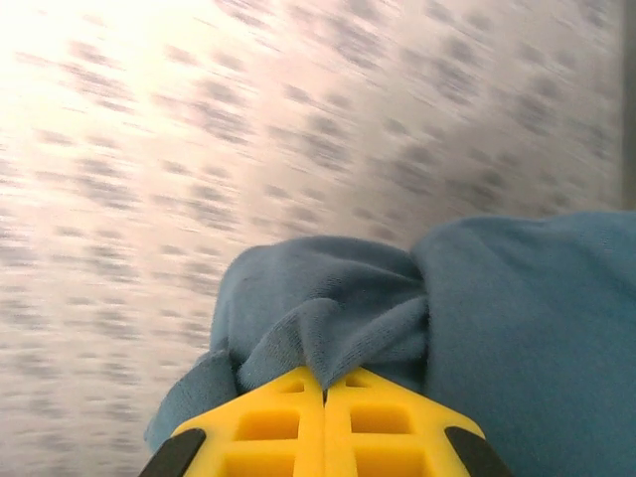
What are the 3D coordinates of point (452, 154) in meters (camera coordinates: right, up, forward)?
(0.119, 0.076, 0.346)

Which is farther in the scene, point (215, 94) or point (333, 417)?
point (215, 94)

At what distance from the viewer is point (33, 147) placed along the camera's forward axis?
29.2cm

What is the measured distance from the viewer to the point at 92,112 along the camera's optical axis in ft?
0.930

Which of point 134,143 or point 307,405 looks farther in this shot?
point 134,143

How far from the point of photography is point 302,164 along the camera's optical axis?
332 mm

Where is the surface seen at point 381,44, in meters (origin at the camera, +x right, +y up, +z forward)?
(0.045, 0.143, 0.283)

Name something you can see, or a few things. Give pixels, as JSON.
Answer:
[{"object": "teal-blue t-shirt", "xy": [517, 328]}]

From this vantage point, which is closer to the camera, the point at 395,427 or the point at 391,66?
the point at 395,427

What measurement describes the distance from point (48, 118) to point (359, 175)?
0.245m

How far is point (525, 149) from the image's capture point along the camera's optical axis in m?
0.353

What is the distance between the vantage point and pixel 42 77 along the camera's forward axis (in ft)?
0.869

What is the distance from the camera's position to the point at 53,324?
1.315ft

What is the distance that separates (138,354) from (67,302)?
0.334 ft

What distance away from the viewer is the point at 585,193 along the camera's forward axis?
0.394m

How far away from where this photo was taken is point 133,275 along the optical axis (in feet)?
1.239

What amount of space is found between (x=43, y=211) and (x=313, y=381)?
0.338m

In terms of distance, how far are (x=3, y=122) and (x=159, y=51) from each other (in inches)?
5.03
